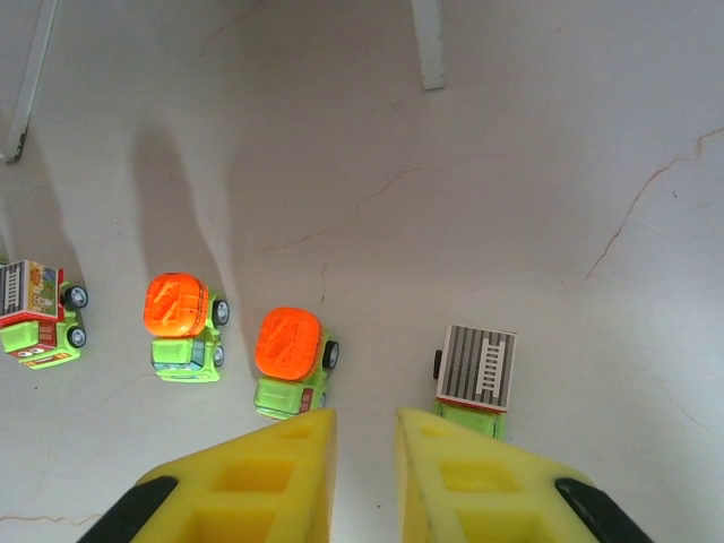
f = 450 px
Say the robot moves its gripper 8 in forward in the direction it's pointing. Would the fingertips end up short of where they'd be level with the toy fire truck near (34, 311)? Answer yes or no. No.
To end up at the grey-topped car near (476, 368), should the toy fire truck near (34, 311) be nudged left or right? right
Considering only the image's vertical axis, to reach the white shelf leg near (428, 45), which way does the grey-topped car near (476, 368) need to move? up
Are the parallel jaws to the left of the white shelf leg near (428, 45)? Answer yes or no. Yes.
